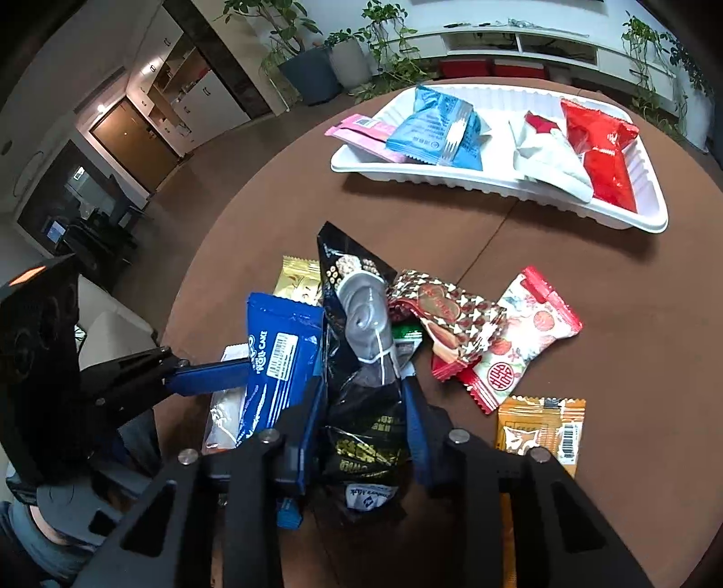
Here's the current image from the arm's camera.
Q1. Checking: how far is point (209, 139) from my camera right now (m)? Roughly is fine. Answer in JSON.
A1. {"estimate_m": 3.02}

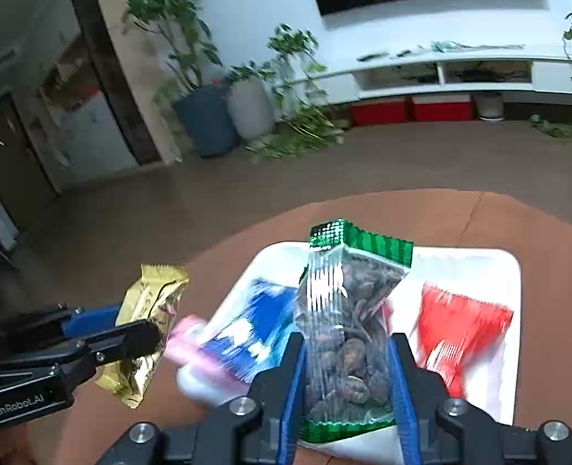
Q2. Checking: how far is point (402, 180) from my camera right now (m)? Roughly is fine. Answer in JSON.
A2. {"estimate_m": 1.46}

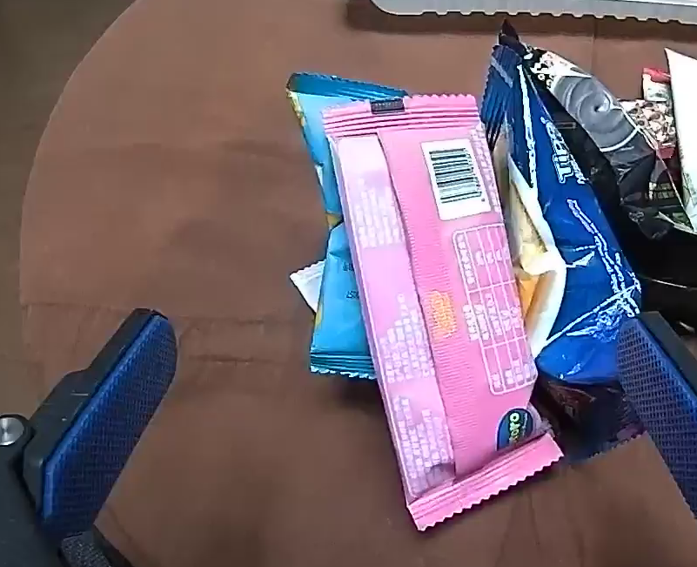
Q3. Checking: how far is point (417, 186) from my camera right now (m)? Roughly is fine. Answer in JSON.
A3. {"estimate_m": 0.15}

